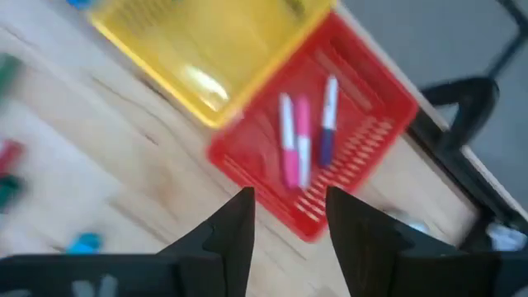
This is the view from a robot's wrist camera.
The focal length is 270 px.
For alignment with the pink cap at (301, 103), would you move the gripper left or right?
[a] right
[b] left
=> [a] right
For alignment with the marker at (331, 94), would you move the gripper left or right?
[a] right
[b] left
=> [a] right
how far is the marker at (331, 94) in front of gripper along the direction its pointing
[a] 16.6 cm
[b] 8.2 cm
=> [a] 16.6 cm
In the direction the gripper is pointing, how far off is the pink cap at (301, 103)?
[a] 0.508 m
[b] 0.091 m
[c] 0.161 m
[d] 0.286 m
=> [c] 0.161 m
